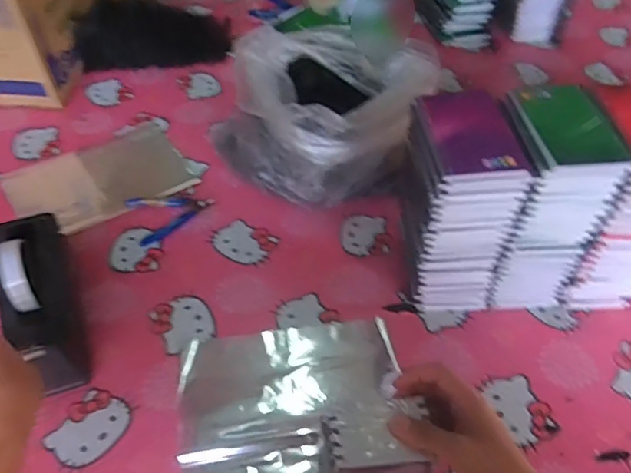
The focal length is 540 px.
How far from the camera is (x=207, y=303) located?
0.691 m

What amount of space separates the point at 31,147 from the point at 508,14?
3.200ft

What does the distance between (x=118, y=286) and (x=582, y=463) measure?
588 mm

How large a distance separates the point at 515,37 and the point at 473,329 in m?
0.756

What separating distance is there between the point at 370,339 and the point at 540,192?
0.849ft

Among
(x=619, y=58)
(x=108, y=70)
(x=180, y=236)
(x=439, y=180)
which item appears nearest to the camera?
(x=439, y=180)

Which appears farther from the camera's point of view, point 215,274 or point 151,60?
point 151,60

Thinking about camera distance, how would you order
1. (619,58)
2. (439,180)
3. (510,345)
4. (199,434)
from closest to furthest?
(439,180) → (199,434) → (510,345) → (619,58)

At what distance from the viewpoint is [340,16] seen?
1102 millimetres

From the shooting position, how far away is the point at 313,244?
0.765 metres

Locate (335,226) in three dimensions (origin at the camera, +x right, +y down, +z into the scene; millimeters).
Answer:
(29, -14, 785)

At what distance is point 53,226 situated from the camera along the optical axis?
2.206ft

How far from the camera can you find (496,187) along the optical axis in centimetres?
52.3

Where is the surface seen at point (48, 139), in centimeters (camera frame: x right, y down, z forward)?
(-45.2, -16.4, 90.8)

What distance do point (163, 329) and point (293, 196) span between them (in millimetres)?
251

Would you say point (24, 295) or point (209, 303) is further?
point (209, 303)

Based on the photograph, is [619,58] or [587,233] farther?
[619,58]

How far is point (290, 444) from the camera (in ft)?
1.881

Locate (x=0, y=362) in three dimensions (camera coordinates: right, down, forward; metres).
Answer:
(-0.253, 0.101, 0.431)

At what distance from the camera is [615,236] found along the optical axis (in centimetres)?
58.7

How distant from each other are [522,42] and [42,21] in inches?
36.76

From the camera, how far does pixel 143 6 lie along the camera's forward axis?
1132mm

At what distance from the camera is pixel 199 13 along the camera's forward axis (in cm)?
118.1
